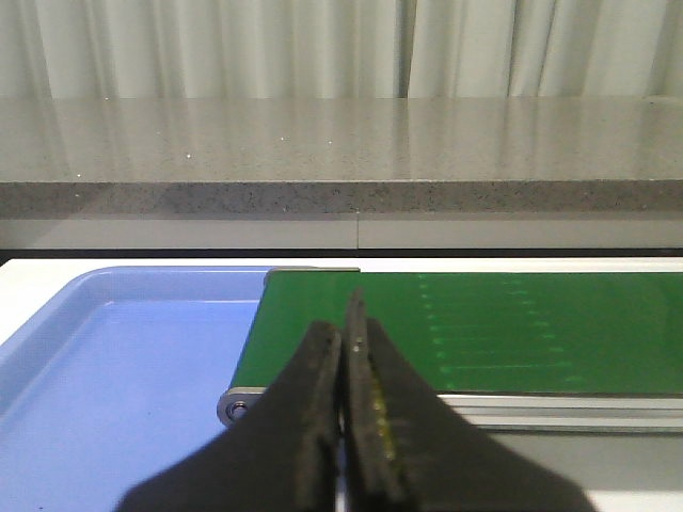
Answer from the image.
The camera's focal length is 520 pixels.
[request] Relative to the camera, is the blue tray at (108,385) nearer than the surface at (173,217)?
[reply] yes
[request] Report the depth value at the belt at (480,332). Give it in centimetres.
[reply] approx. 35.5 cm
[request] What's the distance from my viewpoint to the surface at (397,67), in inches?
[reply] approx. 43.8 in
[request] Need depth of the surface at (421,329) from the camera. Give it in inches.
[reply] approx. 14.2 in
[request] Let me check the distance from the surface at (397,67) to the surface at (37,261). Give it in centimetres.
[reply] approx. 78.6 cm
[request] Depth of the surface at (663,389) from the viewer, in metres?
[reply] approx. 0.296 m
